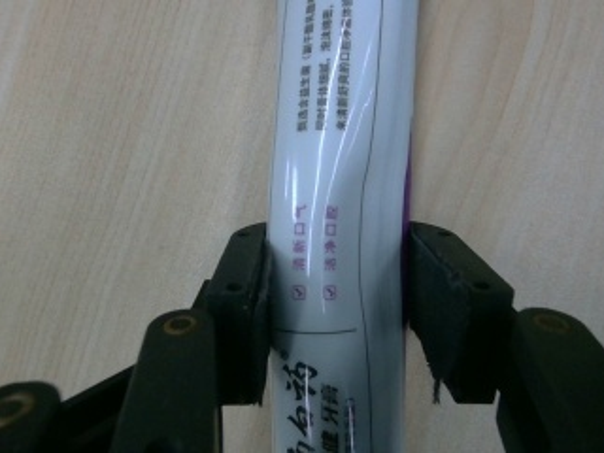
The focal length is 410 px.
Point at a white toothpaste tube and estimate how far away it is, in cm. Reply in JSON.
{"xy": [348, 38], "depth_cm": 7.7}
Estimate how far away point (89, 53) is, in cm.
12.2
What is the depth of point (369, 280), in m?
0.080
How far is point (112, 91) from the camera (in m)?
0.122
